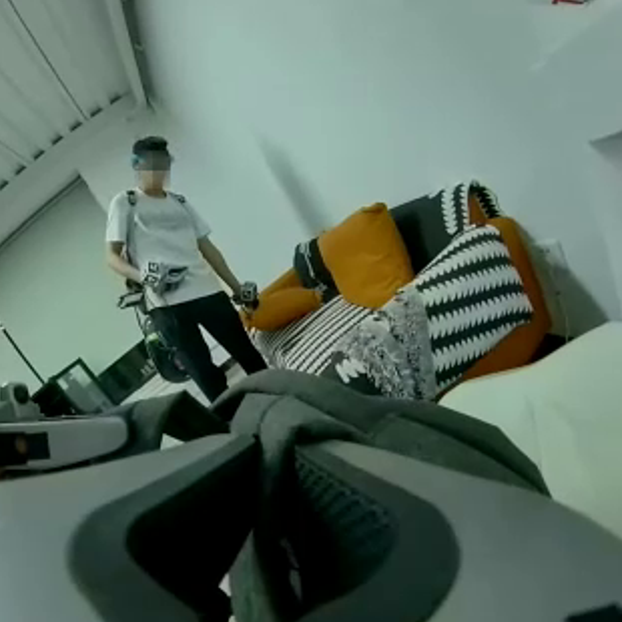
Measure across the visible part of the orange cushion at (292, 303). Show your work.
Real size: about 44.8 cm
Edge pixels: (246, 319), (319, 295)
Size in pixels = sqrt((319 - 246)^2 + (319 - 295)^2) = 77 px
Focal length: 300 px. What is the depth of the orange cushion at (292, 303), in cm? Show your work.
Distance = focal length * real size / size in pixels = 300 * 44.8 / 77 = 174.5 cm
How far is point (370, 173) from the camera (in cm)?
107.2
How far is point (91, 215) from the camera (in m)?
2.92
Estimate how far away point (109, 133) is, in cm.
277.0
